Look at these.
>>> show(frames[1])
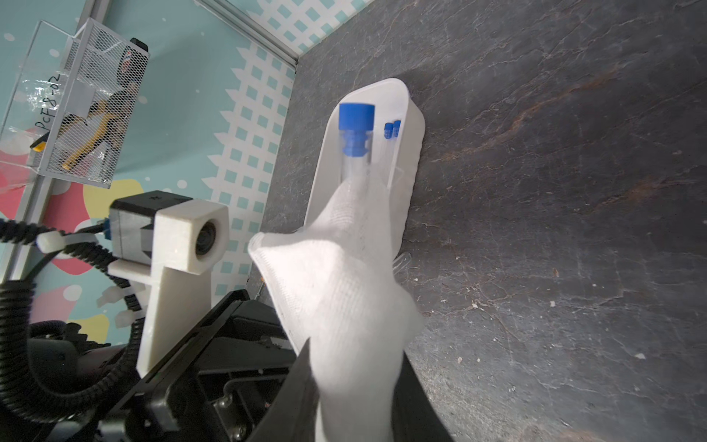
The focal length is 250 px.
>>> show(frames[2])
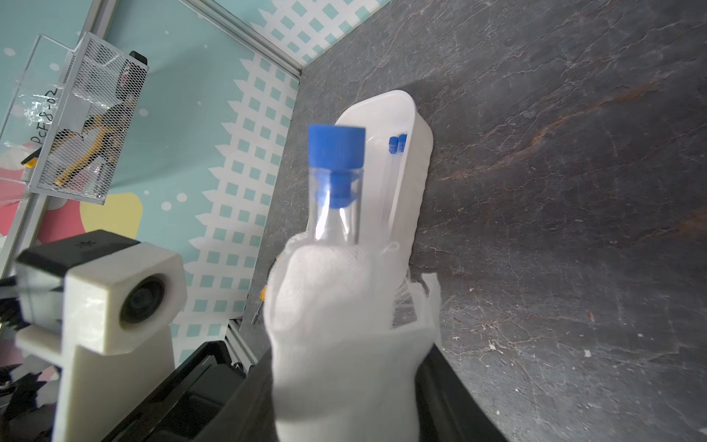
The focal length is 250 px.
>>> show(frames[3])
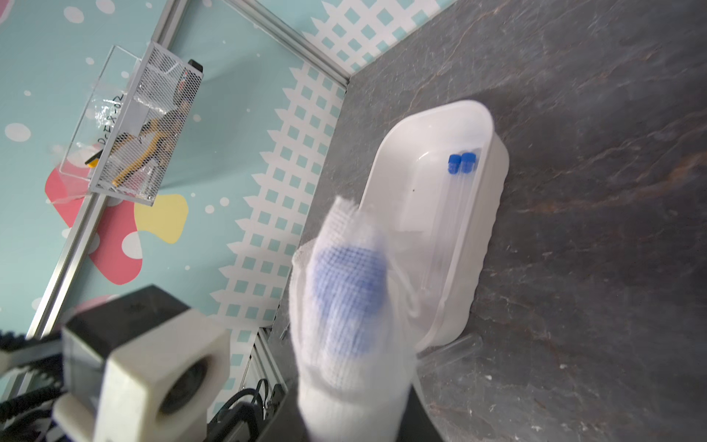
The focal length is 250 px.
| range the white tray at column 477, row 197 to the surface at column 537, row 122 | 118 mm |
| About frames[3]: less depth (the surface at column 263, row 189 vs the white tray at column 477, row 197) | the white tray at column 477, row 197 |
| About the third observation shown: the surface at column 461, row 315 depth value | 237 mm |
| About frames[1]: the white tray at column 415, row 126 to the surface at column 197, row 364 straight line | 312 mm |
